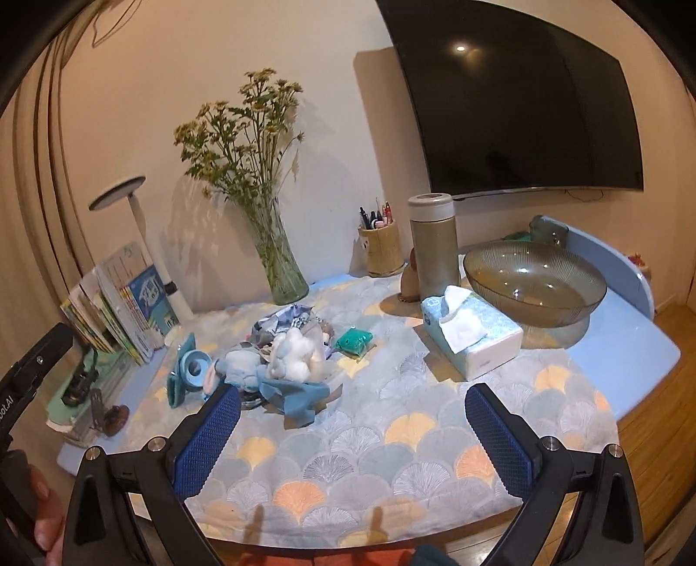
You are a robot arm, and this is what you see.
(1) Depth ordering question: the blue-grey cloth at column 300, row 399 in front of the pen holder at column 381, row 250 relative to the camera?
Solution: yes
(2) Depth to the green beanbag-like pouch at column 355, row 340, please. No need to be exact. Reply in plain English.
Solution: The camera sees the green beanbag-like pouch at column 355, row 340 at a depth of 397 millimeters.
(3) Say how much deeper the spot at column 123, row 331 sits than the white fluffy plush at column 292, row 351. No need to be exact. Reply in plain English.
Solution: In this image, the spot at column 123, row 331 is behind the white fluffy plush at column 292, row 351 by roughly 187 millimeters.
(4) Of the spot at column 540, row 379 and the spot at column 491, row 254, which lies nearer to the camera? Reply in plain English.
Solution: Depth-wise, of the spot at column 540, row 379 and the spot at column 491, row 254, the nearer is the spot at column 540, row 379.
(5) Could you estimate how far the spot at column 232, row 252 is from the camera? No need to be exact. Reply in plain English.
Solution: The distance from the camera to the spot at column 232, row 252 is 643 millimeters.
